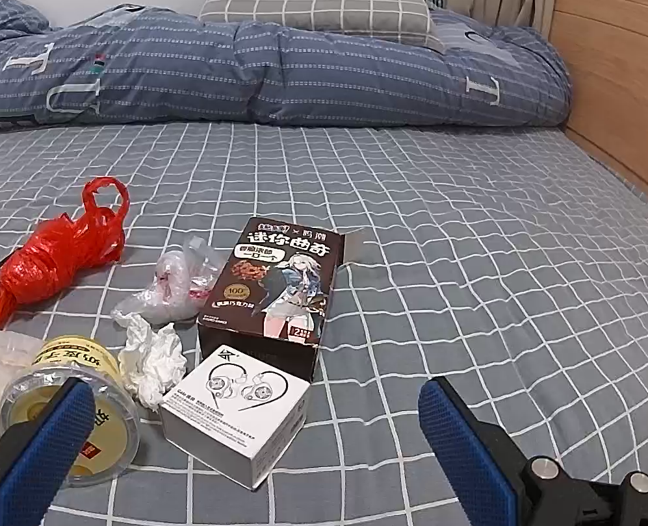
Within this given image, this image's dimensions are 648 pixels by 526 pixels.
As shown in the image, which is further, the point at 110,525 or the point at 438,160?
the point at 438,160

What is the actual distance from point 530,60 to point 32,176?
4.253ft

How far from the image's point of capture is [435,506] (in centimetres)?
22.7

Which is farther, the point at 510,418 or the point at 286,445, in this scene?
the point at 510,418

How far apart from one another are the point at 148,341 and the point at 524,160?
92.6 centimetres

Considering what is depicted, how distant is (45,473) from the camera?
6.6cm

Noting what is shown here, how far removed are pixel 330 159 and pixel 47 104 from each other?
66.4 cm

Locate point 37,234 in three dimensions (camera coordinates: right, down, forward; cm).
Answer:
(-27.3, -3.0, 31.4)

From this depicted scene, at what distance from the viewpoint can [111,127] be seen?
76.0 cm

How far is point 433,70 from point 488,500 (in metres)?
0.944

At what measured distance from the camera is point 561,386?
1.033 ft

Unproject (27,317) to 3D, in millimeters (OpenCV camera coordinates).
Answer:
(-279, 51, 302)

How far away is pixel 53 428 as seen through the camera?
0.240ft

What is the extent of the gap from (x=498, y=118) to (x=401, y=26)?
36.0cm

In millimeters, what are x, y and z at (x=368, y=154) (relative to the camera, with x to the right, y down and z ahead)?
(89, -207, 748)

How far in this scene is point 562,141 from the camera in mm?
1062

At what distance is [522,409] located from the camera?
0.299 m

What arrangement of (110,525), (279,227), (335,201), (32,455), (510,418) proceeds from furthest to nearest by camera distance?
(335,201)
(279,227)
(510,418)
(110,525)
(32,455)

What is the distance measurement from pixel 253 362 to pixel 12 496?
0.688 ft

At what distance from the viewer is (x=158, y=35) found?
707 mm

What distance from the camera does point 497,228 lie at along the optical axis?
0.536 m

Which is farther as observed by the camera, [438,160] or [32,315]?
[438,160]

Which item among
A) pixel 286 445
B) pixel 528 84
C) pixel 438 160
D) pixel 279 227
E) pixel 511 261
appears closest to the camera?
pixel 286 445
